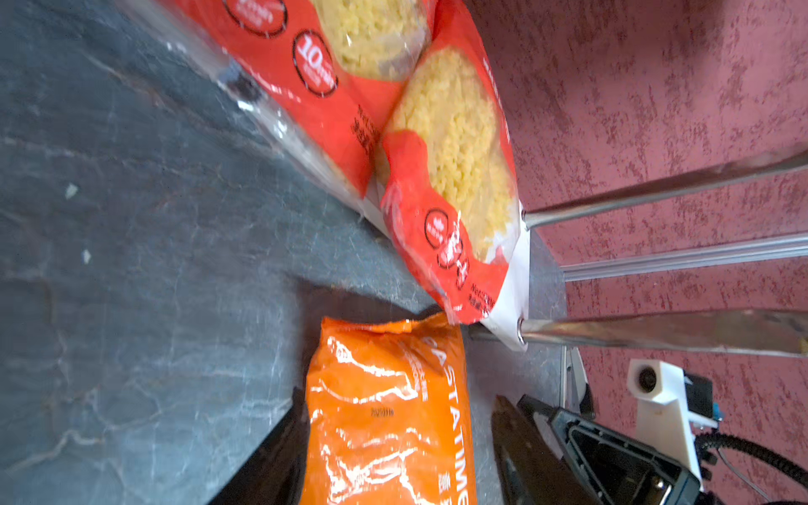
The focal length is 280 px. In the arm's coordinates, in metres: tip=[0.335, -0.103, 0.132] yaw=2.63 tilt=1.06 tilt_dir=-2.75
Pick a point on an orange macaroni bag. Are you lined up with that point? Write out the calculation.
Orange macaroni bag: at (391, 451)
Spot straight below the gripper: (246, 383)
Gap right in the picture ≈ 0.082 m
Gap up in the picture ≈ -0.044 m
Picture right, in the arm's axes = (cos(yaw), sin(yaw)) = (cos(2.63), sin(2.63)) = (-0.872, 0.490)
Picture up, in the arm's axes = (-sin(yaw), cos(yaw)) = (-0.490, -0.872)
Move = gap right × picture right + gap up × picture up = 0.082 × (-0.872, 0.490) + (-0.044) × (-0.490, -0.872) = (-0.050, 0.079) m
Target = tip + move = (0.335, -0.103) + (-0.050, 0.079) = (0.285, -0.024) m
Length of the move = √((-0.050)² + 0.079²) = 0.093 m
Lined up (within 0.02 m)? 0.093 ≥ 0.02, so no
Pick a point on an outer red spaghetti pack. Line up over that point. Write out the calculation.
Outer red spaghetti pack: at (444, 163)
Spot straight below the gripper: (246, 383)
Gap right in the picture ≈ 0.053 m
Gap up in the picture ≈ 0.118 m
Picture right, in the arm's axes = (cos(yaw), sin(yaw)) = (cos(2.63), sin(2.63)) = (-0.872, 0.490)
Picture up, in the arm's axes = (-sin(yaw), cos(yaw)) = (-0.490, -0.872)
Move = gap right × picture right + gap up × picture up = 0.053 × (-0.872, 0.490) + 0.118 × (-0.490, -0.872) = (-0.104, -0.077) m
Target = tip + move = (0.335, -0.103) + (-0.104, -0.077) = (0.231, -0.180) m
Length of the move = √((-0.104)² + (-0.077)²) = 0.129 m
Lined up to begin with (within 0.02 m)? 0.129 ≥ 0.02, so no
